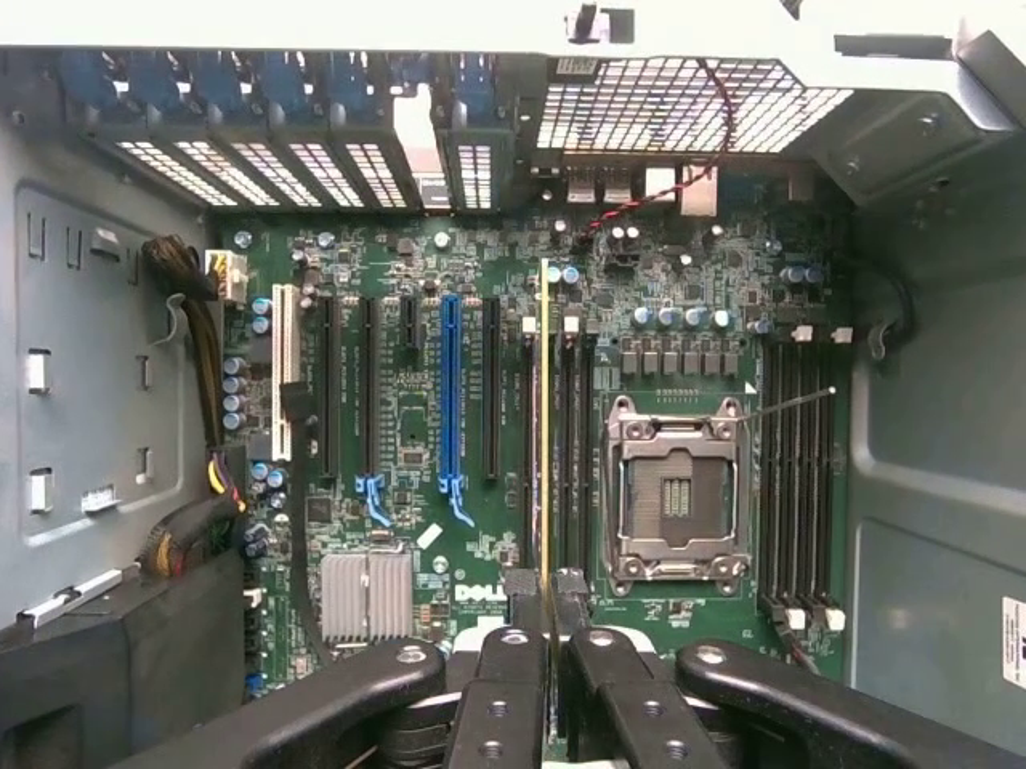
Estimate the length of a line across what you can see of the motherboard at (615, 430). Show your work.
Physical size ≈ 31.6 cm
Edges: (233, 440), (846, 425)
Size in pixels = √((846 − 233)² + (440 − 425)²) = 613 px
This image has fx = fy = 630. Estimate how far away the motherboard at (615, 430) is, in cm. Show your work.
Depth = focal length × physical size ÷ size in pixels = 630 × 31.6 ÷ 613 = 32.5 cm
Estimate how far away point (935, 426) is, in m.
0.272
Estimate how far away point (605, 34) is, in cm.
17.1
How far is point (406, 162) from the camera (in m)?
0.245
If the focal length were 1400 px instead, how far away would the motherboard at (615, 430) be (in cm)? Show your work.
Depth = focal length × physical size ÷ size in pixels = 1400 × 31.6 ÷ 613 = 72.2 cm
